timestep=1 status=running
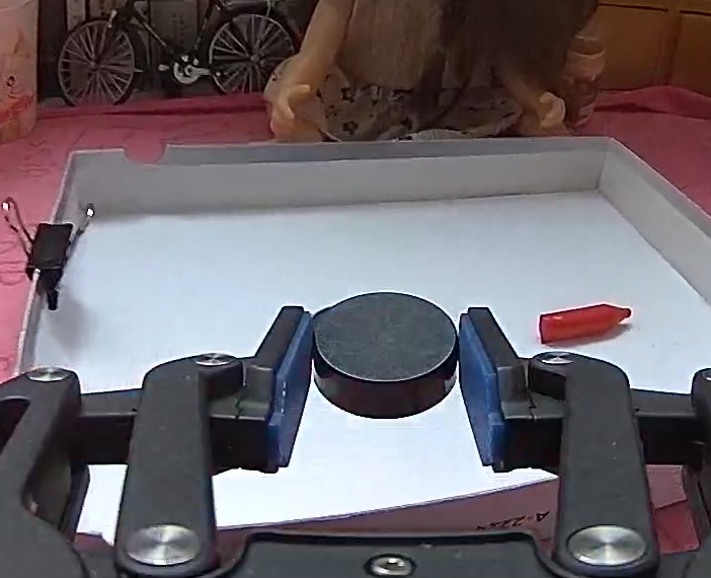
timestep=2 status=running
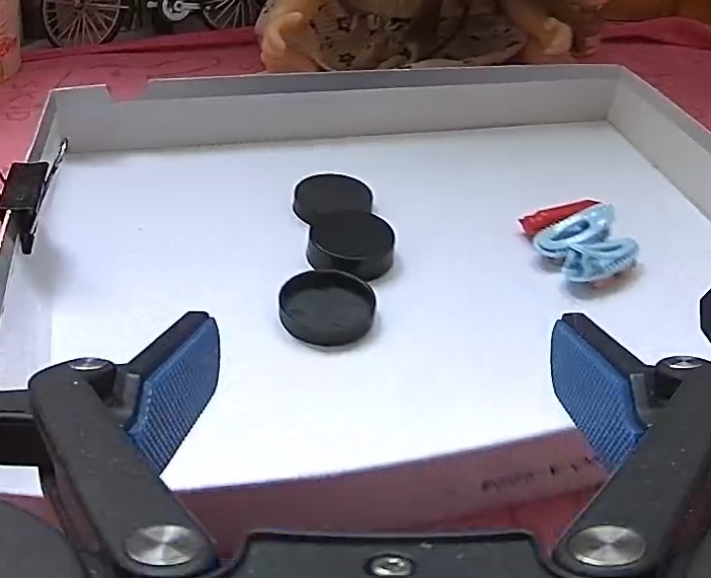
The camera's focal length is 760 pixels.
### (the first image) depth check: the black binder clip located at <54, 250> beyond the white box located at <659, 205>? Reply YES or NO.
NO

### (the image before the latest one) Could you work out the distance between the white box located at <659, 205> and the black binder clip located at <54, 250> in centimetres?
Looks like 29.7 centimeters.

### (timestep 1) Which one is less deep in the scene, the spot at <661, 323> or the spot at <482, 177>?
Should be the spot at <661, 323>.

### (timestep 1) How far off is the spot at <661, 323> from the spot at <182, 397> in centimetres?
Roughly 28.3 centimeters in a straight line.

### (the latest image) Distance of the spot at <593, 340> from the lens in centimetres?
I'd estimate 12.4 centimeters.

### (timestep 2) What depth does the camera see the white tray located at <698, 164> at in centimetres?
Roughly 33.2 centimeters.

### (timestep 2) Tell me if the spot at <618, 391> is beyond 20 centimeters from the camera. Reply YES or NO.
NO

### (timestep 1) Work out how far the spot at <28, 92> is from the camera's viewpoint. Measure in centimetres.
Depth: 43.1 centimeters.

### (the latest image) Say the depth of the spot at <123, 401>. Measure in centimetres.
Somewhere near 10.4 centimeters.

